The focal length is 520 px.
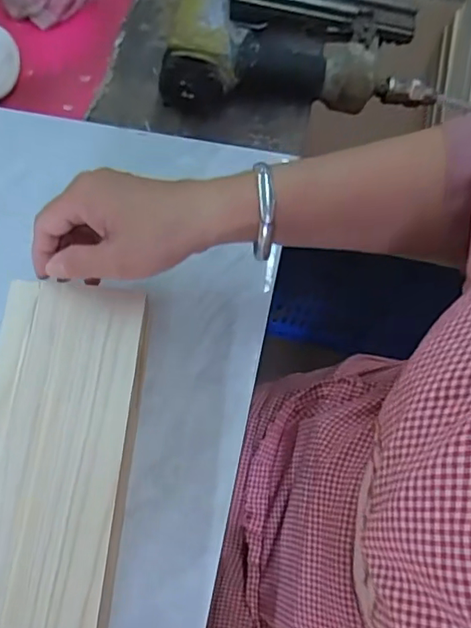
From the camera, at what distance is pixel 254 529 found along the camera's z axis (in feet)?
1.528

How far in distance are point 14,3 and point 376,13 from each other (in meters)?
0.371

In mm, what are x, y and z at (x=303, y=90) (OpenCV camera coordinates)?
(56, -203, 541)

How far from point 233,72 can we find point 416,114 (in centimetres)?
18.8

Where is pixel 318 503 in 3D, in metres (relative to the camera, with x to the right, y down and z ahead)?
(0.060, 0.148, 0.394)

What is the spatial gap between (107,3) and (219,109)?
0.689 ft

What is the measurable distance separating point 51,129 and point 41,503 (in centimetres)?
35.7

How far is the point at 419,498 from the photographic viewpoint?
0.696 feet

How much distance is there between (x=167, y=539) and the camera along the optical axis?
0.373 metres

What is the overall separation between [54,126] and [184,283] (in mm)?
213

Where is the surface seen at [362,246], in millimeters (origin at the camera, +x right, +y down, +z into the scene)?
(82, -41, 382)

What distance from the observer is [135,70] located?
1.851 ft

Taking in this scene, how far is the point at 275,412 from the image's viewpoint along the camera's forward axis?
0.495m

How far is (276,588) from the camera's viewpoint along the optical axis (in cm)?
40.5

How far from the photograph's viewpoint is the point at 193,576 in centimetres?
36.5

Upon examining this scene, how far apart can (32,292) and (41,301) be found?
11mm

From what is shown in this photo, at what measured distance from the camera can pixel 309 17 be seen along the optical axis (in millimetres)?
579

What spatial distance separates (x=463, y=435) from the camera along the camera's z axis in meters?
0.206
